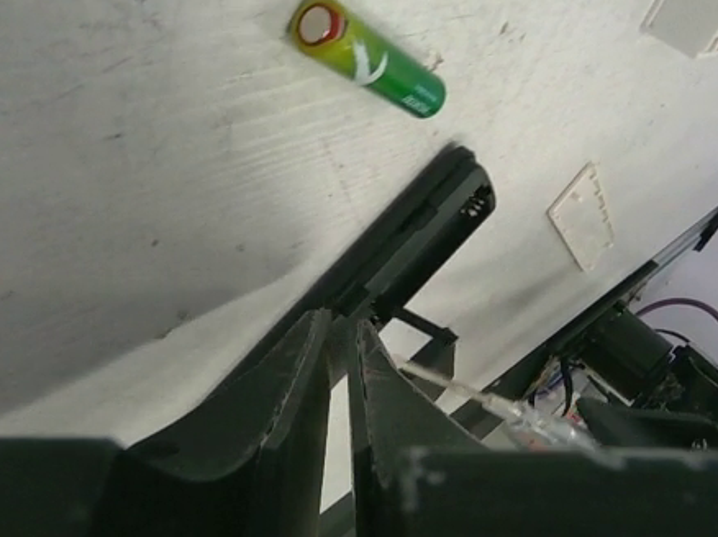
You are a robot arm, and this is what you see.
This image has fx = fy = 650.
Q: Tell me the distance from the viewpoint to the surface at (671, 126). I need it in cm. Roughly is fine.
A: approx. 33 centimeters
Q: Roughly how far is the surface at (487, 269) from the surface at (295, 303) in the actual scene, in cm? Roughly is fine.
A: approx. 12 centimeters
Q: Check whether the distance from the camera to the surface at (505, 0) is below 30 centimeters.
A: yes
